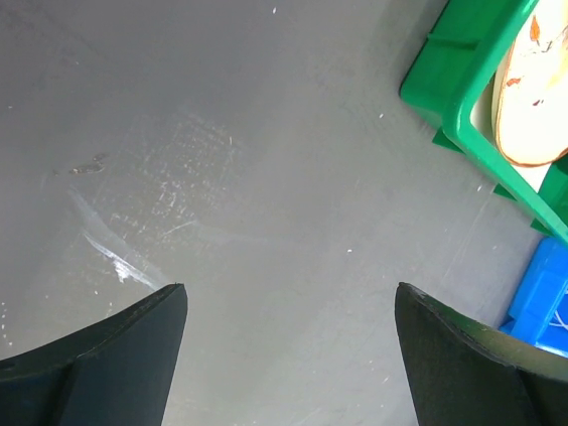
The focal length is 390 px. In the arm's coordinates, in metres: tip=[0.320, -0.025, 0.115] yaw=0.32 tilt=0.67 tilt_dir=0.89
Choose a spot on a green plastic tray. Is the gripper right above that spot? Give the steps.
Green plastic tray: pixel (471, 37)
Where the gripper would land: (190, 202)
Gap right in the picture ≈ 0.161 m
Gap up in the picture ≈ 0.078 m
Picture right, in the arm's axes = (cos(yaw), sin(yaw)) = (cos(0.32), sin(0.32)) = (0.949, 0.315)
Picture up, in the arm's axes = (-sin(yaw), cos(yaw)) = (-0.315, 0.949)
Move = gap right × picture right + gap up × picture up = 0.161 × (0.949, 0.315) + 0.078 × (-0.315, 0.949) = (0.128, 0.125) m
New position = tip + move = (0.320, -0.025) + (0.128, 0.125) = (0.448, 0.100) m
Length of the move = √(0.128² + 0.125²) = 0.179 m
Lined up (within 0.02 m)? 0.179 ≥ 0.02, so no
